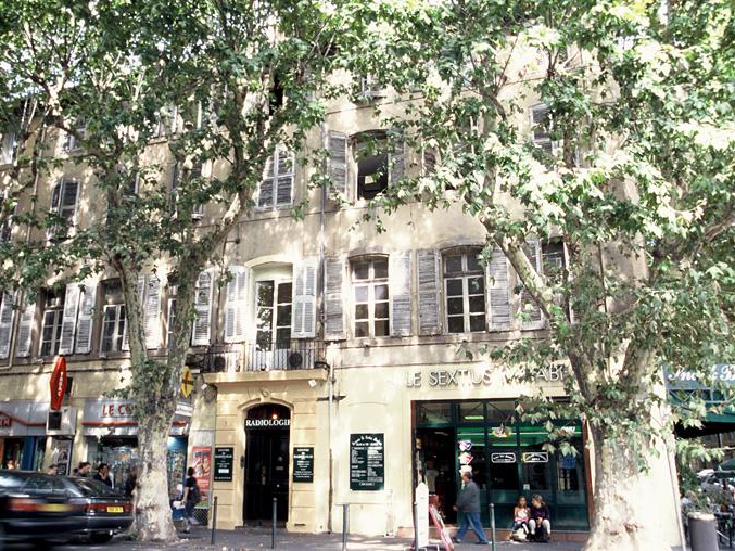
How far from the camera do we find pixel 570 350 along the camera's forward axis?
1072 centimetres

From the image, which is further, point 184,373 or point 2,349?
point 2,349

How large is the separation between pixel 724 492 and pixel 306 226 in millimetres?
12223

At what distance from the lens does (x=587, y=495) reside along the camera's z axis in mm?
14856

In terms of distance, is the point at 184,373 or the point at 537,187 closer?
the point at 537,187

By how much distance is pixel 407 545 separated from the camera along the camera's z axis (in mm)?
13977

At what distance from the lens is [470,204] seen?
10.7 m

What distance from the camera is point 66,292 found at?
68.1 ft

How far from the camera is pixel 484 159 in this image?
10.6m

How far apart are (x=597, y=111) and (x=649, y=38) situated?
1.43 metres

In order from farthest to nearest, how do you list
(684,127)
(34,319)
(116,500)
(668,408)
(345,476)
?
1. (34,319)
2. (345,476)
3. (116,500)
4. (668,408)
5. (684,127)

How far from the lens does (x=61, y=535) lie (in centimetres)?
1080

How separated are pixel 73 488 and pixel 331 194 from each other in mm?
8369

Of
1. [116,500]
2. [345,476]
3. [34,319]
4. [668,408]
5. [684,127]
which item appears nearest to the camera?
[684,127]

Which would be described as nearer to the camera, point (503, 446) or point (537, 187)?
point (537, 187)

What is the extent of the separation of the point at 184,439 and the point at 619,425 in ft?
40.0

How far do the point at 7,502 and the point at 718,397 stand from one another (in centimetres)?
1499

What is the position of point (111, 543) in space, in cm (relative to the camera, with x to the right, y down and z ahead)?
(-504, 529, 1344)

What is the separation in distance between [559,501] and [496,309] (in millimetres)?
4503

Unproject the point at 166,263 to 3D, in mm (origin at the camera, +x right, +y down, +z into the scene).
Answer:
(-5798, -361, 19714)

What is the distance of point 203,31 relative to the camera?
543 inches

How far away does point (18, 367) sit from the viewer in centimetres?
2090

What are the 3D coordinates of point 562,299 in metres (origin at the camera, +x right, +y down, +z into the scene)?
(4.50, 0.56, 15.72)
